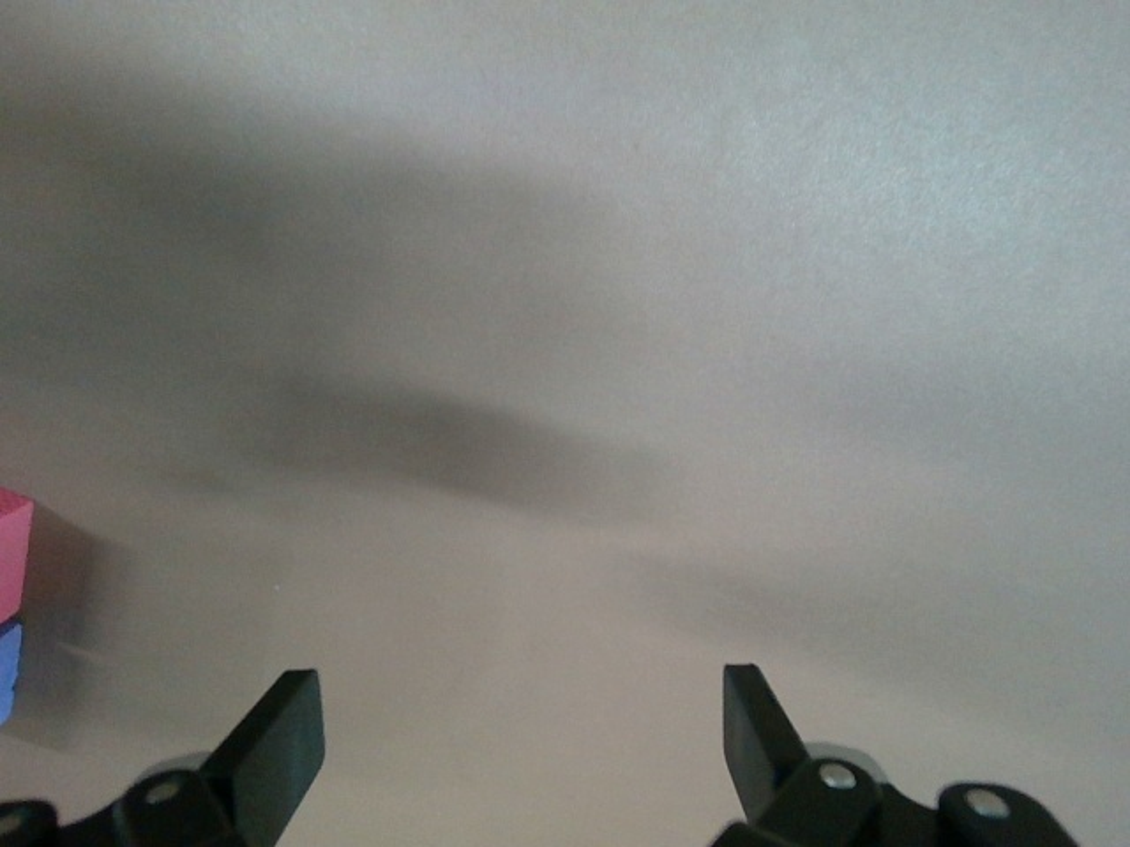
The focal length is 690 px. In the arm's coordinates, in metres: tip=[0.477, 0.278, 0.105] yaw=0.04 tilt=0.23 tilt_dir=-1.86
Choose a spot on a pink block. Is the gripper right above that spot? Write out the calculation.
Pink block: at (18, 507)
Going straight down, the gripper lands at: (558, 488)
Gap right in the image ≈ -0.220 m
Gap up in the image ≈ -0.008 m
Image right, in the arm's axes = (cos(yaw), sin(yaw)) = (cos(0.04), sin(0.04)) = (0.999, 0.040)
Image up, in the arm's axes = (-sin(yaw), cos(yaw)) = (-0.040, 0.999)
Move = gap right × image right + gap up × image up = -0.220 × (0.999, 0.040) + (-0.008) × (-0.040, 0.999) = (-0.219, -0.017) m
Goal = tip + move = (0.477, 0.278) + (-0.219, -0.017) = (0.258, 0.261) m
Distance to move = √((-0.219)² + (-0.017)²) = 0.220 m
Lined up (within 0.02 m)? 0.220 ≥ 0.02, so no
